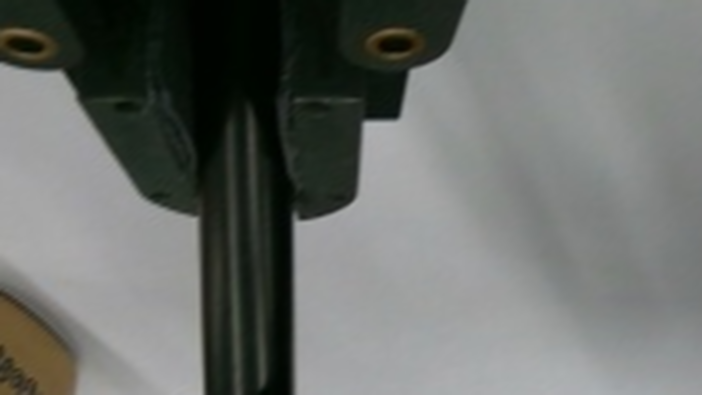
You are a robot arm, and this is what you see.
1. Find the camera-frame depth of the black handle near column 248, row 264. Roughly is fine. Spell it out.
Eight centimetres
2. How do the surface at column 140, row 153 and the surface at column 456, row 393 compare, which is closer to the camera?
The surface at column 140, row 153
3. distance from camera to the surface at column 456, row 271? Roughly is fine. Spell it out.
Twenty-seven centimetres
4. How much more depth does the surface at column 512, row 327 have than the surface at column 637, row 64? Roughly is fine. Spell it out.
Eight centimetres
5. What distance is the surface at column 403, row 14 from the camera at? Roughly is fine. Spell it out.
Six centimetres
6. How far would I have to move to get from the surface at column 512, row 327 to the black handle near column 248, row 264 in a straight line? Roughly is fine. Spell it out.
Twenty-two centimetres
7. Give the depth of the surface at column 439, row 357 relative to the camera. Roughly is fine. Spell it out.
Thirty centimetres
